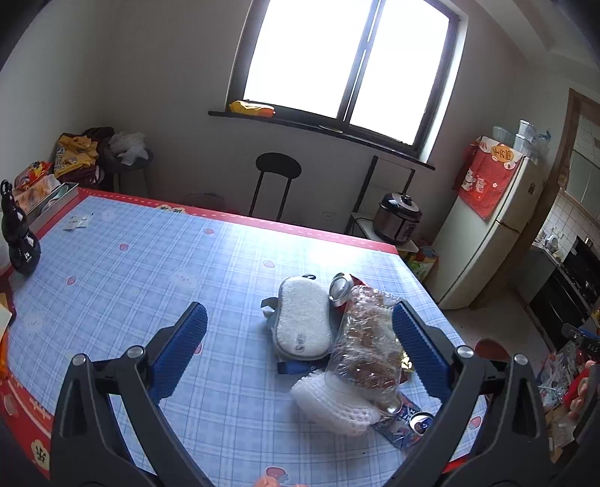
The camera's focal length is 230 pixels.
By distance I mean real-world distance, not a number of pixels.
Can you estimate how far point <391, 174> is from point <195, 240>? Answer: 138.7 centimetres
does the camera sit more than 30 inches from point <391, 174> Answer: Yes.
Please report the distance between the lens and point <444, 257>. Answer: About 159.7 centimetres from the camera.
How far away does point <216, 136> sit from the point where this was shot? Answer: Somewhere near 114.6 centimetres.
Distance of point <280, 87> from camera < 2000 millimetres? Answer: Yes.
